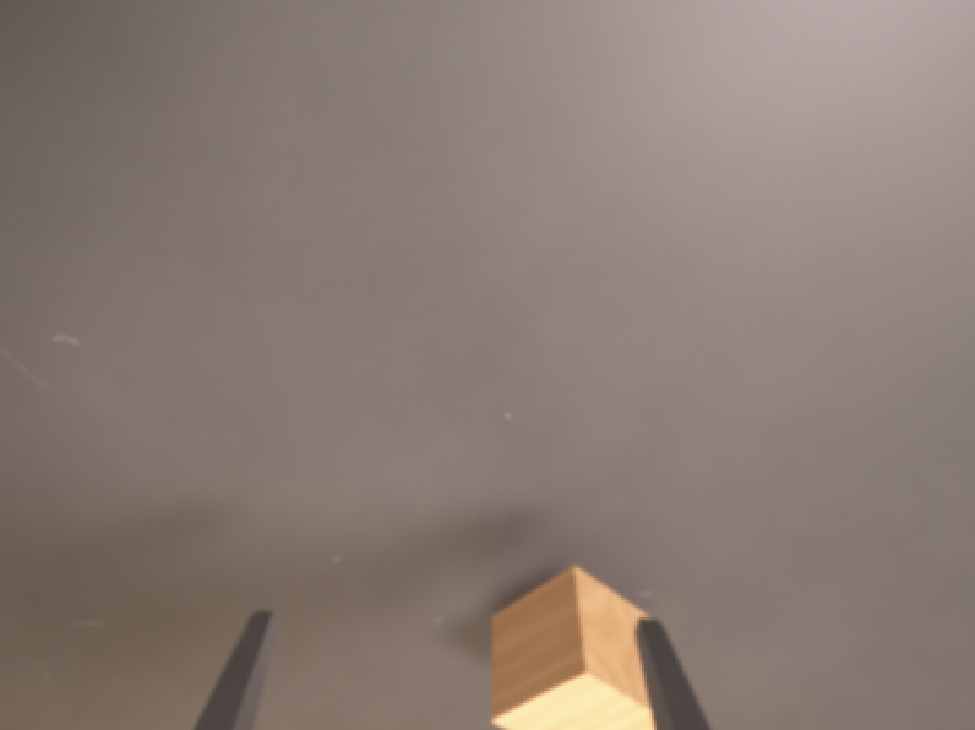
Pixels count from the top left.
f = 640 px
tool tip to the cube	4.4 centimetres
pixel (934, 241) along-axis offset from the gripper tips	3.7 centimetres
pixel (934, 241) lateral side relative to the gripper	right
